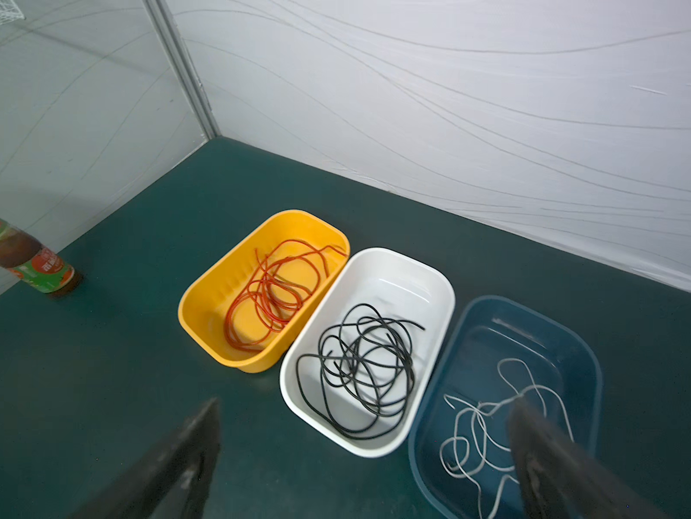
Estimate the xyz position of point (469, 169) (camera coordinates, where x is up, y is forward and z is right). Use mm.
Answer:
(155, 515, 229)

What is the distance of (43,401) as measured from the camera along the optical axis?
43.2 centimetres

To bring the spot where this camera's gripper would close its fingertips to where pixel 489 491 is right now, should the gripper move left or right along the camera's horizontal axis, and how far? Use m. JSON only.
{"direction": "right", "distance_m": 0.156}

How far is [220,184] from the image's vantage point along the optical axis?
0.683 m

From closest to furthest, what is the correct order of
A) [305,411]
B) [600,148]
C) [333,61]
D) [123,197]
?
[305,411] → [600,148] → [333,61] → [123,197]

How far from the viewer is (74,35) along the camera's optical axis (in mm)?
535

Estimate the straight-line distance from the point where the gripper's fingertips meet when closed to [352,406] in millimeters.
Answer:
319

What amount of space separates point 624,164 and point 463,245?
9.85 inches

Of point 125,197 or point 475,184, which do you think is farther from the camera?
point 125,197

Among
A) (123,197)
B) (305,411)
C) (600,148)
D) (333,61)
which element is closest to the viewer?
(305,411)

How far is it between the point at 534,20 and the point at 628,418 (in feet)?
1.573

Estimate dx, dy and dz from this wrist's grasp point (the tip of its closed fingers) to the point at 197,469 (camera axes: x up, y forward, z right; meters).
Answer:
(-0.008, -0.008, -0.048)

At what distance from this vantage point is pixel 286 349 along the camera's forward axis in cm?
44.1

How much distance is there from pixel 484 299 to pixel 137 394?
1.609 feet

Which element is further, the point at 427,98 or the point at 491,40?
the point at 427,98

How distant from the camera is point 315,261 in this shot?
0.528m

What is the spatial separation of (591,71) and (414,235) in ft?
1.074

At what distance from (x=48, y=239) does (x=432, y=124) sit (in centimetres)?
75.8

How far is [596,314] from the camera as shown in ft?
1.409

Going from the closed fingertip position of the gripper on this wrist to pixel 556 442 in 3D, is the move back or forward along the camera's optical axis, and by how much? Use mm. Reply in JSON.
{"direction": "back", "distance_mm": 24}

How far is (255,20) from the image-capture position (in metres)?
0.531

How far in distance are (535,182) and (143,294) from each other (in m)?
0.690

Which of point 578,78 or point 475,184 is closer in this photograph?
point 578,78

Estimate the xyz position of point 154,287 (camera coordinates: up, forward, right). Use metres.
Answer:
(-0.045, 0.528, -0.327)

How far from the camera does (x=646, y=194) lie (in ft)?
1.309

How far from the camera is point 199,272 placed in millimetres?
540

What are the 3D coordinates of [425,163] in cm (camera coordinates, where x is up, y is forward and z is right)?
(17.7, 55.5, 15.8)
